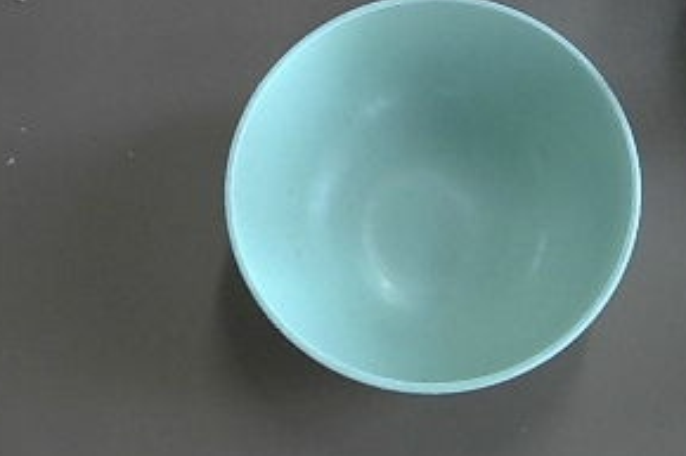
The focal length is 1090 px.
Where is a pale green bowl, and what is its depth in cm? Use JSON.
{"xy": [431, 183], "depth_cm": 40.3}
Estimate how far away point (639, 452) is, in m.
0.384
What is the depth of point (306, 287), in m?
0.373
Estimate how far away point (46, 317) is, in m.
0.404
